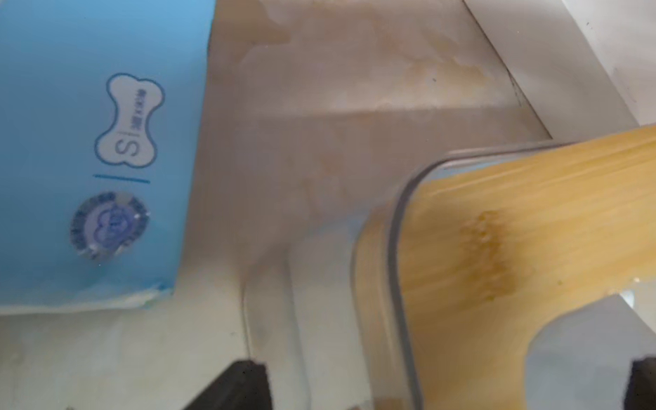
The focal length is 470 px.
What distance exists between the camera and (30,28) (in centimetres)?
12.7

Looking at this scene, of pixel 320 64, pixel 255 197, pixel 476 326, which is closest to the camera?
pixel 476 326

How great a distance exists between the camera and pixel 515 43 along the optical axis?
0.879ft

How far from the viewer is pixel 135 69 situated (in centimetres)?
13.6

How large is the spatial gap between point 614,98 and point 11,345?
10.87 inches

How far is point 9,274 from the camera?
0.119 metres

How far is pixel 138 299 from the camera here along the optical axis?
13.3cm

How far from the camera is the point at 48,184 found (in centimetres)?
12.3

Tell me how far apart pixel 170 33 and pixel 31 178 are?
4.8cm

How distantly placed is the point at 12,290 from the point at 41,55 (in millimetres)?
49

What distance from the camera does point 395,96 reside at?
9.54 inches

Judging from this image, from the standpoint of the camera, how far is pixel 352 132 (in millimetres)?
228

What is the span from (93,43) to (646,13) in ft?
1.167

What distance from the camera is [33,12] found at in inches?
5.02

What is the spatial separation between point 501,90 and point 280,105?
147 millimetres

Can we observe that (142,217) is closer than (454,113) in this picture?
Yes

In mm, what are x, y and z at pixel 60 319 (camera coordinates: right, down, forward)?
(-76, 29, 173)

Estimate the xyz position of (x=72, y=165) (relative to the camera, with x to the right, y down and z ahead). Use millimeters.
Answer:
(-56, -10, 125)

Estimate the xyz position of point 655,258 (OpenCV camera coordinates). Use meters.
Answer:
(0.091, 0.015, 0.118)

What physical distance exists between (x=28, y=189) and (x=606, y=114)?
266 mm

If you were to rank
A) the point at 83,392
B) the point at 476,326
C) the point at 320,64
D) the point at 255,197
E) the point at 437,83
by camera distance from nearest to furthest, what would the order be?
the point at 476,326
the point at 83,392
the point at 255,197
the point at 320,64
the point at 437,83

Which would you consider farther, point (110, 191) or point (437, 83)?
point (437, 83)

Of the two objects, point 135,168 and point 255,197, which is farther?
point 255,197
